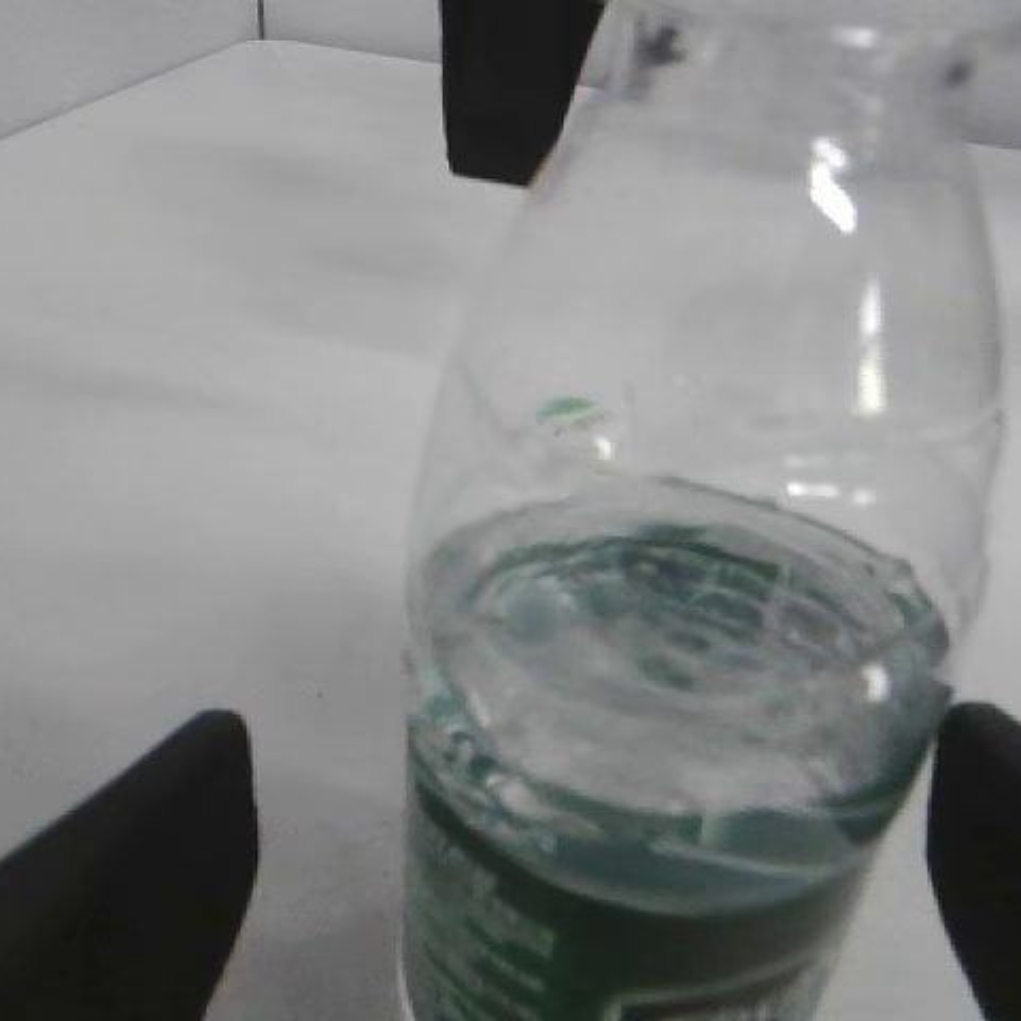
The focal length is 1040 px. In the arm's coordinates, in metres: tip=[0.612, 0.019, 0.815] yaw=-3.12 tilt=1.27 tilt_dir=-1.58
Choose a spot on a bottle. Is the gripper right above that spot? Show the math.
Bottle: pixel (813, 405)
Where the gripper would land: below the picture
Offset right in the picture: about 0.079 m
Offset up in the picture: about 0.197 m
Picture right, in the arm's axes = (cos(yaw), sin(yaw)) = (cos(-3.12), sin(-3.12)) = (-1.000, -0.022)
Picture up, in the arm's axes = (-sin(yaw), cos(yaw)) = (0.022, -1.000)
Move = offset right * picture right + offset up * picture up = 0.079 * (-1.000, -0.022) + 0.197 * (0.022, -1.000) = (-0.075, -0.199) m
Target = tip + move = (0.612, 0.019) + (-0.075, -0.199) = (0.537, -0.180) m
Length of the move = sqrt((-0.075)^2 + (-0.199)^2) = 0.213 m
Lined up (within 0.02 m)? 0.213 >= 0.02, so no
